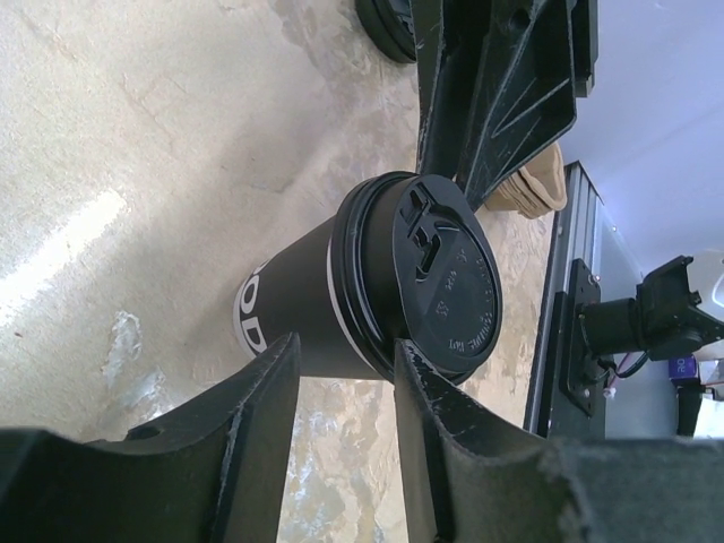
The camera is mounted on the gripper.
Q: Compare pixel x=34, y=175 with pixel x=292, y=523: which one is closer to the camera?
A: Pixel x=34, y=175
Q: Camera-wise, pixel x=466, y=265 or pixel x=358, y=204, which is closer?
A: Pixel x=358, y=204
Q: Compare the depth of pixel x=416, y=23 and pixel x=526, y=301. Which is farther?
A: Pixel x=526, y=301
Q: Not the pixel distance, the real one: how far is pixel x=563, y=149 from pixel x=416, y=23 (centimetres)?
A: Approx. 56.8 cm
Q: What's the z-distance of pixel x=563, y=149 from the camera (centimetres)?
A: Approx. 68.8 cm
Q: How far does pixel x=292, y=523 sit from pixel x=466, y=265 (centimetres)?
A: Approx. 16.4 cm
